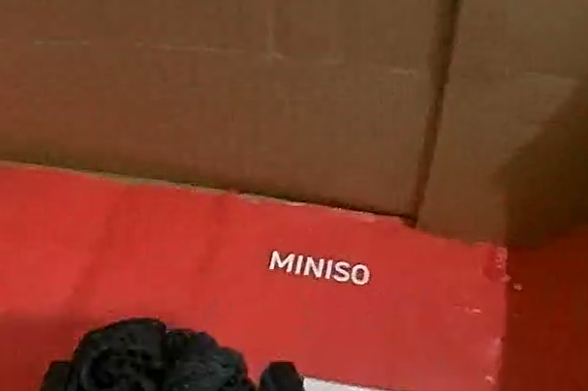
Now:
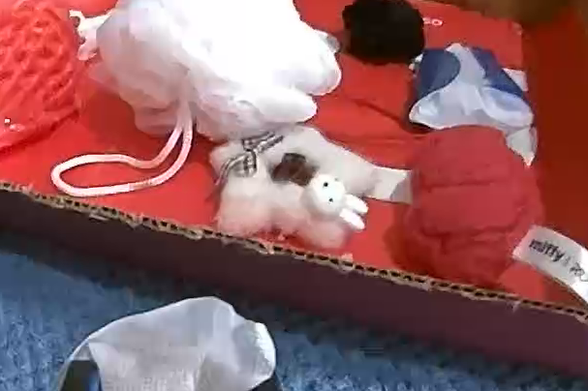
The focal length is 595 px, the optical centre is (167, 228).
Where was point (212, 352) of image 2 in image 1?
out of view
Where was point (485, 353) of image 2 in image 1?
out of view
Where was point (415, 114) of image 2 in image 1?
out of view
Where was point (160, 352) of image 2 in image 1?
out of view
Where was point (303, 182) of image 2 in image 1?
out of view
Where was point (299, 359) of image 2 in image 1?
out of view
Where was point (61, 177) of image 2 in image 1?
out of view
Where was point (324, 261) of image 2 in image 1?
out of view
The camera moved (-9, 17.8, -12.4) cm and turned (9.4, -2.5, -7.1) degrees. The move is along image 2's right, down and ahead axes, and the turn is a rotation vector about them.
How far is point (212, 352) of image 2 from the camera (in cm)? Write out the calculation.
Same point in image 1: out of view, so can't triangulate
Depth by eye ~ 11.1 cm
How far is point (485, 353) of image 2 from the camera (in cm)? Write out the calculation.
Same point in image 1: out of view, so can't triangulate
Depth by eye ~ 15.4 cm
